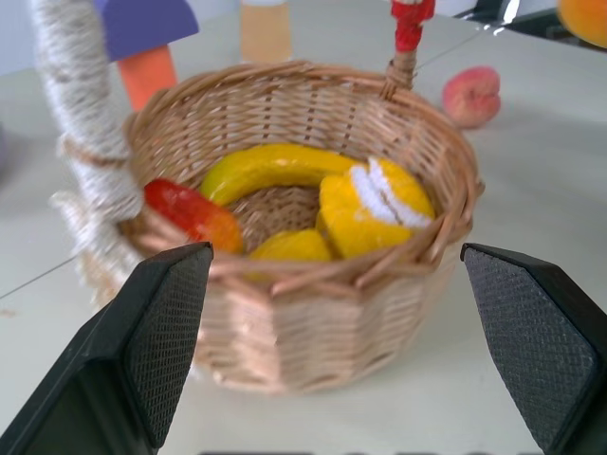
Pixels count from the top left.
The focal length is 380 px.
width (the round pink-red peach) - 57 millimetres
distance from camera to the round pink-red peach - 374 millimetres
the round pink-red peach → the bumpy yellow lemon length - 276 millimetres
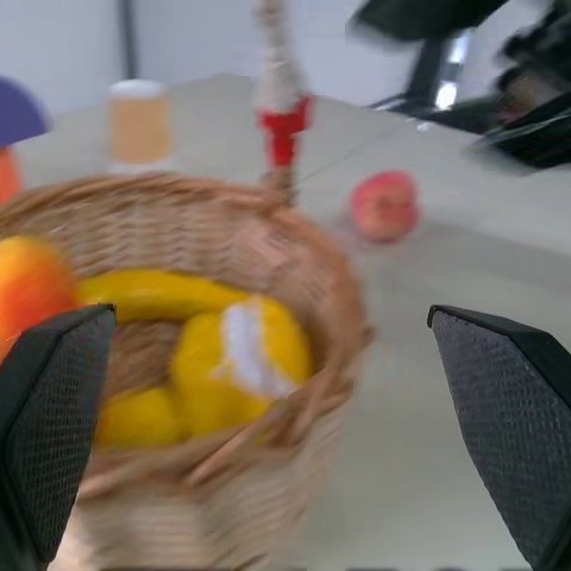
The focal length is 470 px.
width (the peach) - 58 millimetres
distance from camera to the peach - 393 millimetres
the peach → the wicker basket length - 177 millimetres
